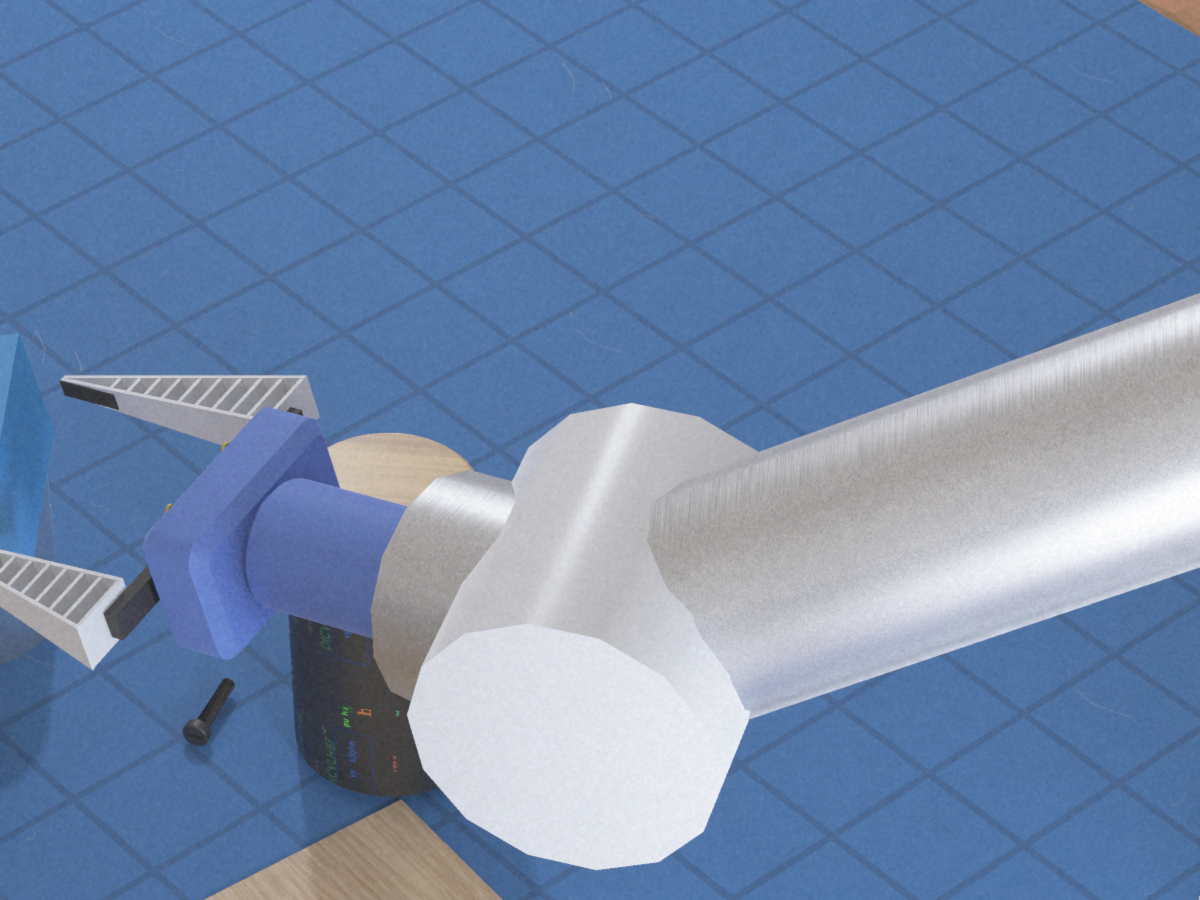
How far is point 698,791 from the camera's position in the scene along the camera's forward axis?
150.3cm

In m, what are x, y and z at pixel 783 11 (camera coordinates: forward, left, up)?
(2.317, -0.091, 0.216)

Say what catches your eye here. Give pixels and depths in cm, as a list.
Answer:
- bolt (201,725): 191.1 cm

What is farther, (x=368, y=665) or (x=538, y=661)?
(x=368, y=665)

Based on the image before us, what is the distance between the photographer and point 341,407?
2.083 metres

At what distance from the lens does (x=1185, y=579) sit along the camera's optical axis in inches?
78.61

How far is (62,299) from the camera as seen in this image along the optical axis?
2142mm

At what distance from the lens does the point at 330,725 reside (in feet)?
6.133

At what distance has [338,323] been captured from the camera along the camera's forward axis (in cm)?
212.9

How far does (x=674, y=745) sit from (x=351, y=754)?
40.1cm

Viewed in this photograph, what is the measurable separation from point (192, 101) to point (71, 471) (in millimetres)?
276

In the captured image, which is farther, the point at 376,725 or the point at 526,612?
the point at 376,725

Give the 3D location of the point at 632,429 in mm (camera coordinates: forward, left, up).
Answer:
(1551, -11, 7)

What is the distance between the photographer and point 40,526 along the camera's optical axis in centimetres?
193.3

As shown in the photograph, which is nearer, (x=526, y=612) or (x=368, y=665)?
(x=526, y=612)

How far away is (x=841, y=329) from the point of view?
6.975ft

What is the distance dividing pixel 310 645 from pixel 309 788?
0.077 meters

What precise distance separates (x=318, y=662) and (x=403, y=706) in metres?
0.038
